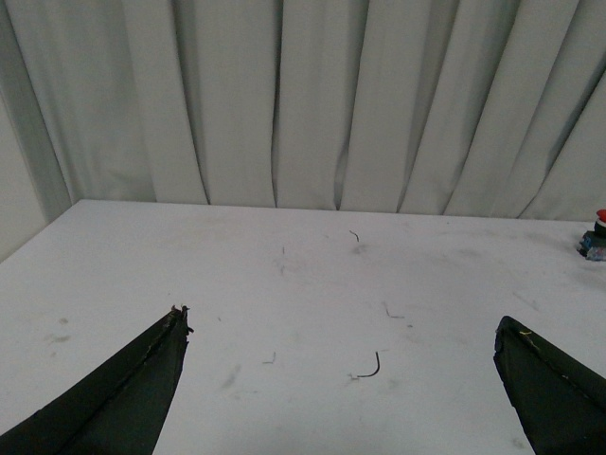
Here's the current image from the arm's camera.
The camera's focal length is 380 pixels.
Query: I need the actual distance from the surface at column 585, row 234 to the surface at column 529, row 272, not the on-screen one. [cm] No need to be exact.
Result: about 13 centimeters
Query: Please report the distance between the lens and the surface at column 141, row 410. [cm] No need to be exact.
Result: about 8 centimeters
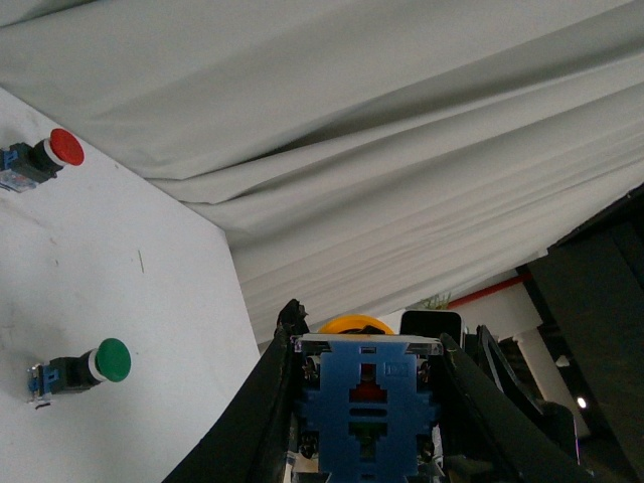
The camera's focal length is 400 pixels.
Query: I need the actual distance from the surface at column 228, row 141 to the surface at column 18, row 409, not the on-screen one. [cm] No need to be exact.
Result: about 41 centimeters
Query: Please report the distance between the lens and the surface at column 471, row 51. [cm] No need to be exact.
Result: about 56 centimeters
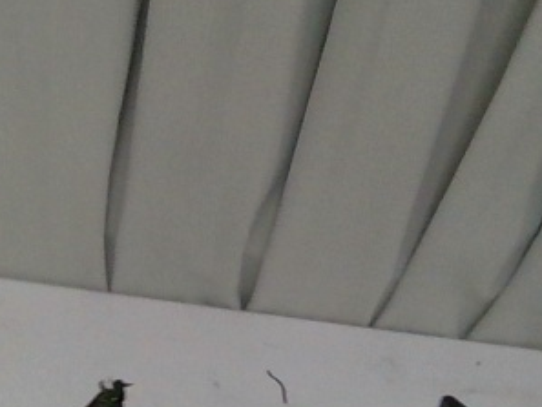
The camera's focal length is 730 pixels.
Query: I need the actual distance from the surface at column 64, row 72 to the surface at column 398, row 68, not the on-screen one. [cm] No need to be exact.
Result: about 21 centimeters
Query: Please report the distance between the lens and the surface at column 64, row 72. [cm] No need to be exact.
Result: about 47 centimeters
